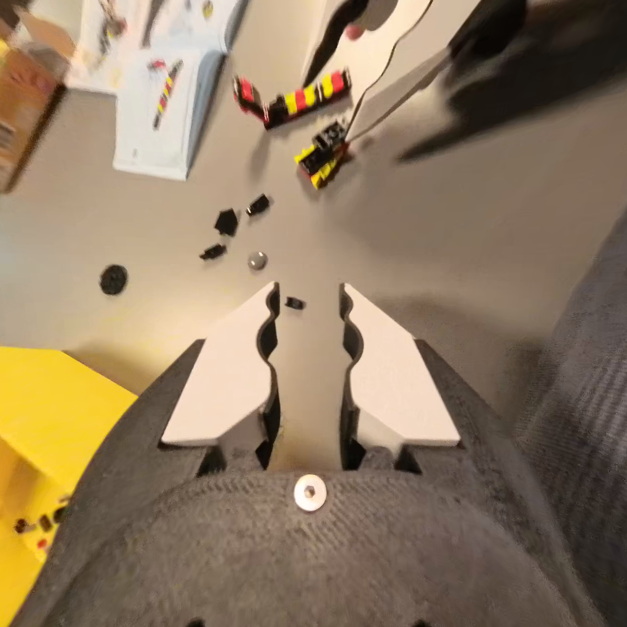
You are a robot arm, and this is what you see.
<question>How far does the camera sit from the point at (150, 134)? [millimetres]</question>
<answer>around 264 millimetres</answer>
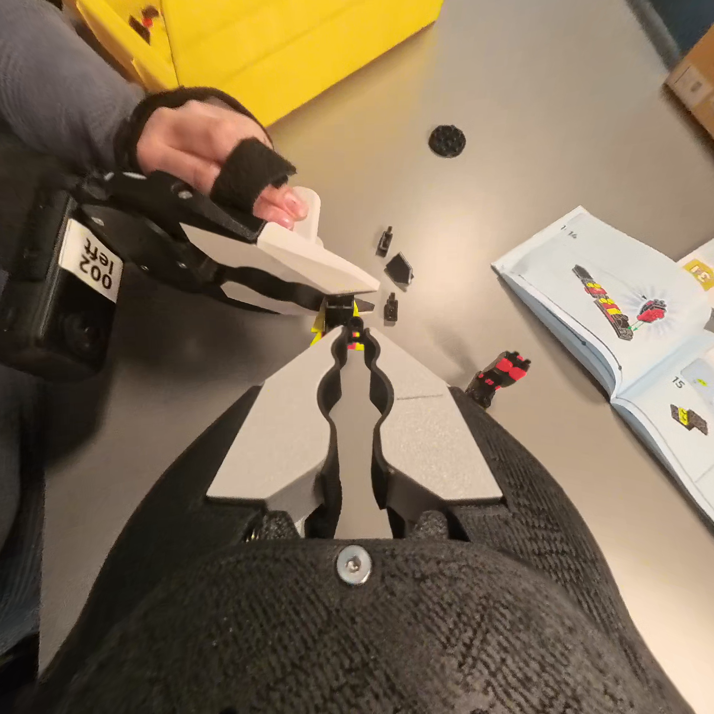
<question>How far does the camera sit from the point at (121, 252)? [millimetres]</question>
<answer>around 187 millimetres</answer>
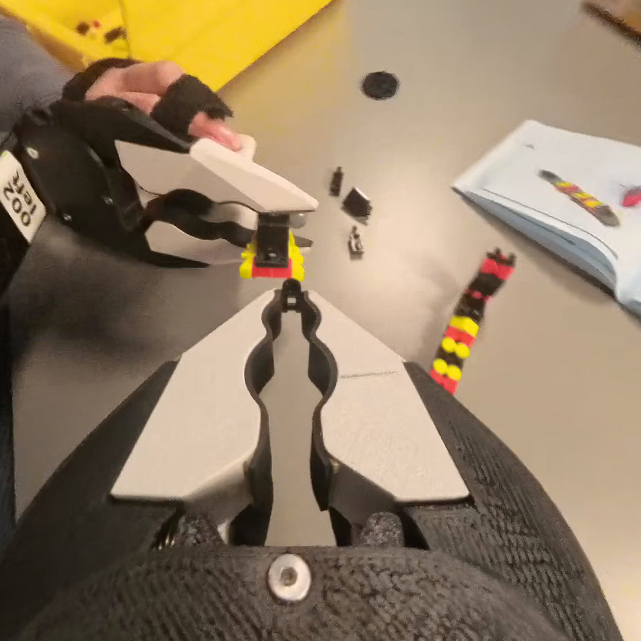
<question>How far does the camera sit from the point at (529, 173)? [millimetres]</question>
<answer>around 280 millimetres</answer>
